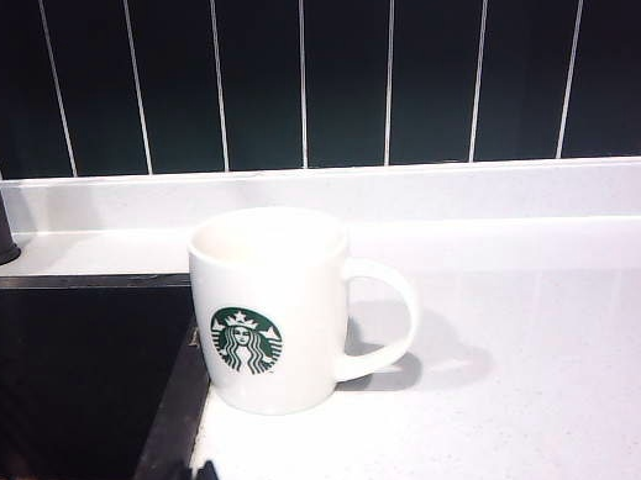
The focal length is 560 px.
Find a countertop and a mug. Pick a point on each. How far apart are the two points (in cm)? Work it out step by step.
Countertop: pixel (493, 439), depth: about 27.7 cm
Mug: pixel (271, 310), depth: about 27.1 cm
Offset across the image: about 12.6 cm
Depth offset = 27.7 - 27.1 = 0.6 cm
Total distance = sqrt(offset across the image^2 + depth offset^2) = sqrt(12.6^2 + 0.6^2) = 12.6 cm
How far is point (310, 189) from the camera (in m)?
0.540
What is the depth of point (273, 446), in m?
0.282
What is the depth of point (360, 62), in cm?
50.2
